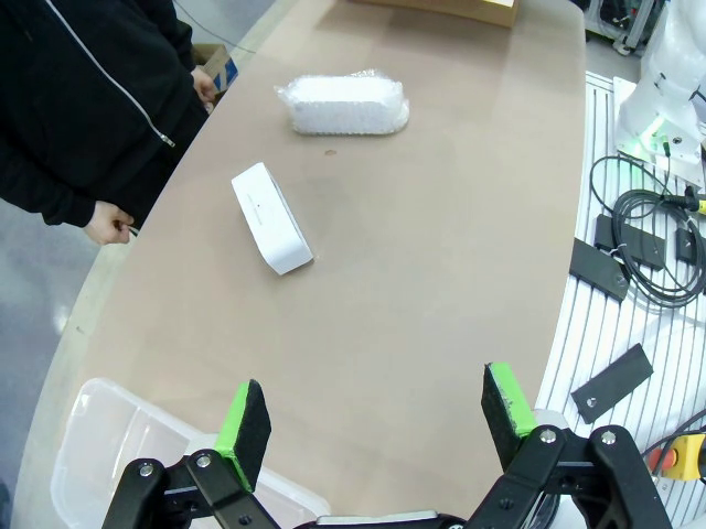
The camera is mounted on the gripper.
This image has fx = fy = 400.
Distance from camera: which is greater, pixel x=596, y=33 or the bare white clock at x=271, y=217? pixel x=596, y=33
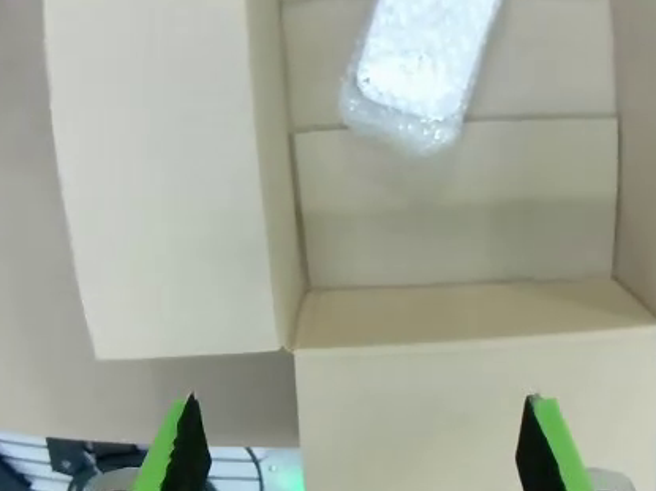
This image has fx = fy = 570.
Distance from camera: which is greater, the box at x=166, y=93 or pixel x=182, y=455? the box at x=166, y=93
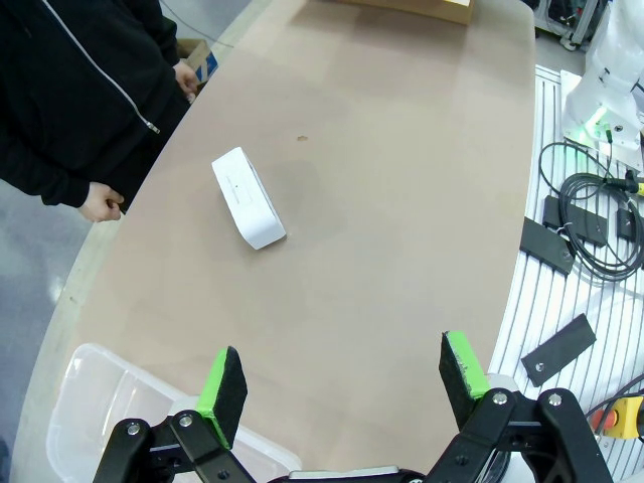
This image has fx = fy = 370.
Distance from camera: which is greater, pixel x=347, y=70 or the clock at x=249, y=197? pixel x=347, y=70
